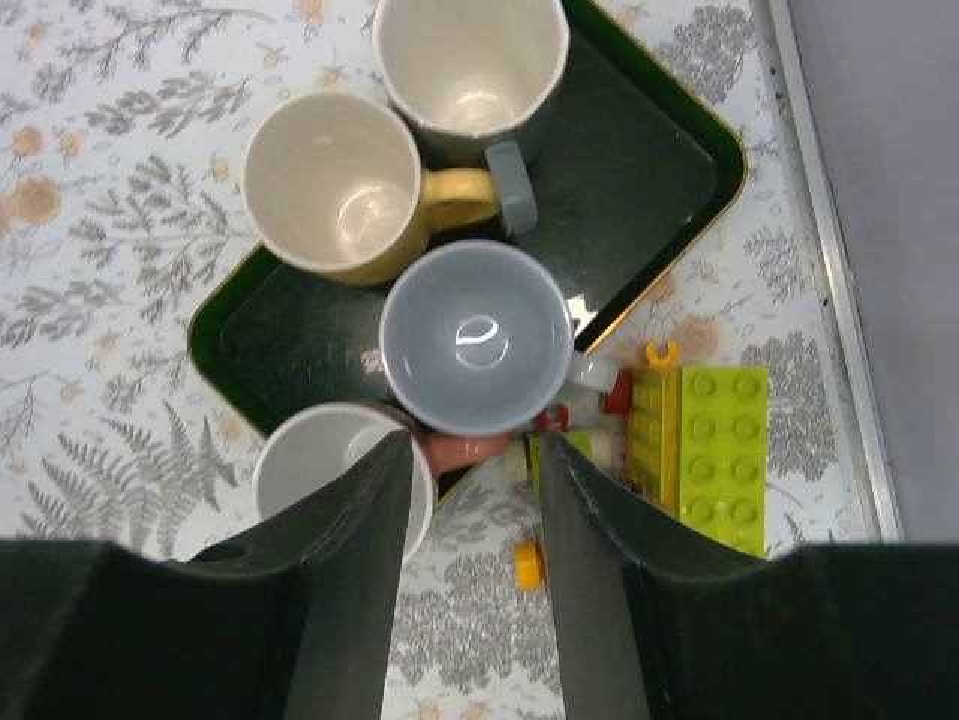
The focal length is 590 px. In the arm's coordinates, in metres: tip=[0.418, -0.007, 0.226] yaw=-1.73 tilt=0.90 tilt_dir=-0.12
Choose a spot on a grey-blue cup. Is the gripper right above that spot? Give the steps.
Grey-blue cup: at (477, 356)
Where the gripper would land: (489, 416)
Error right in the image ≈ -0.010 m
Error up in the image ≈ 0.030 m
Image right, in the arm's axes = (cos(yaw), sin(yaw)) = (cos(-1.73), sin(-1.73)) = (-0.159, -0.987)
Image up, in the arm's axes = (-sin(yaw), cos(yaw)) = (0.987, -0.159)
Move = error right × image right + error up × image up = -0.010 × (-0.159, -0.987) + 0.030 × (0.987, -0.159) = (0.031, 0.005) m
Goal = tip + move = (0.418, -0.007) + (0.031, 0.005) = (0.449, -0.002) m
Distance to move = √(0.031² + 0.005²) = 0.031 m
Lined up (within 0.02 m)? 0.031 ≥ 0.02, so no
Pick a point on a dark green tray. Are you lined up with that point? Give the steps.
Dark green tray: at (637, 168)
Where the gripper would land: (489, 416)
Error right in the image ≈ 0.085 m
Error up in the image ≈ 0.143 m
Image right, in the arm's axes = (cos(yaw), sin(yaw)) = (cos(-1.73), sin(-1.73)) = (-0.159, -0.987)
Image up, in the arm's axes = (-sin(yaw), cos(yaw)) = (0.987, -0.159)
Move = error right × image right + error up × image up = 0.085 × (-0.159, -0.987) + 0.143 × (0.987, -0.159) = (0.128, -0.107) m
Goal = tip + move = (0.418, -0.007) + (0.128, -0.107) = (0.546, -0.114) m
Distance to move = √(0.128² + (-0.107)²) = 0.167 m
Lined up (within 0.02 m)? 0.167 ≥ 0.02, so no
